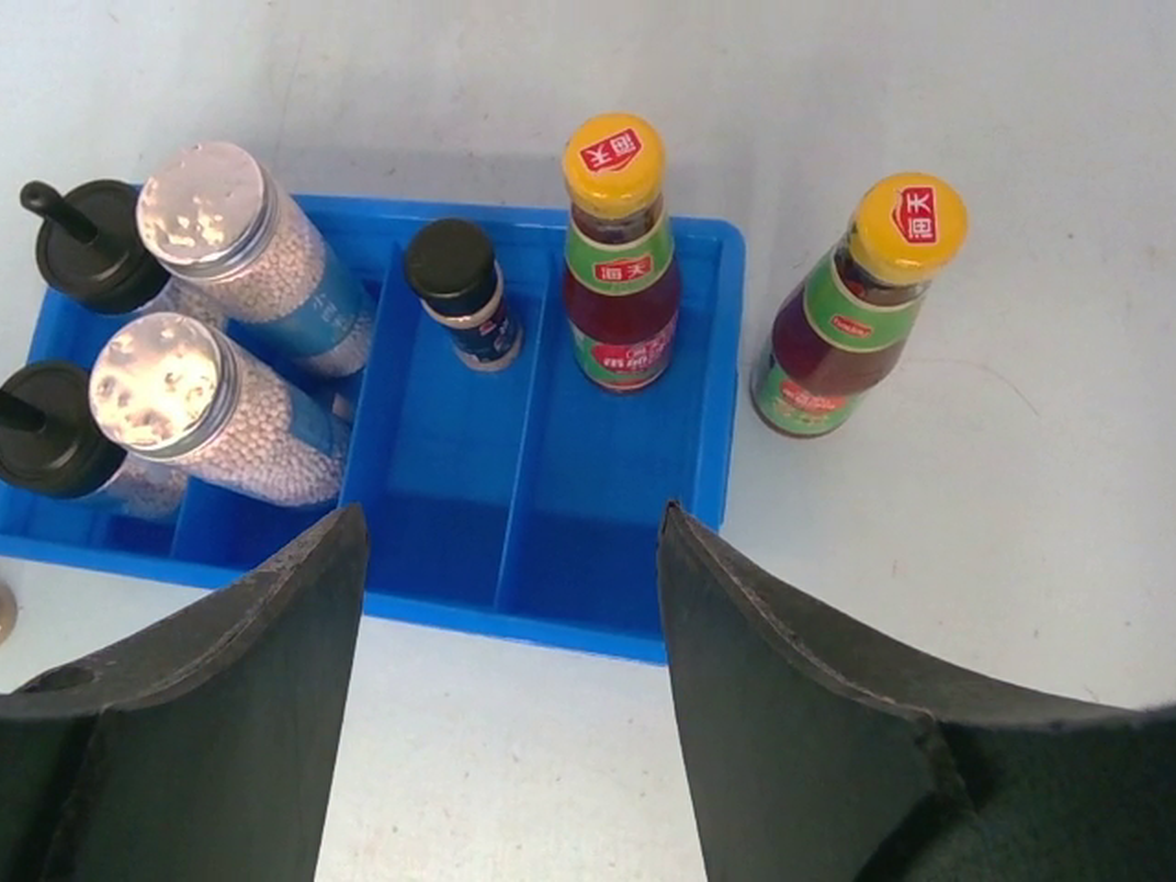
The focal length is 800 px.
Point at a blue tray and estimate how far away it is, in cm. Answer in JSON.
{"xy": [572, 482], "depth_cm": 42.3}
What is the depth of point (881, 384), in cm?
41.3
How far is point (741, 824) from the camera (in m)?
0.095
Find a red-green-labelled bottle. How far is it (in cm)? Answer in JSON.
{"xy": [853, 304], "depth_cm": 27.1}
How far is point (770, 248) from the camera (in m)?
0.440
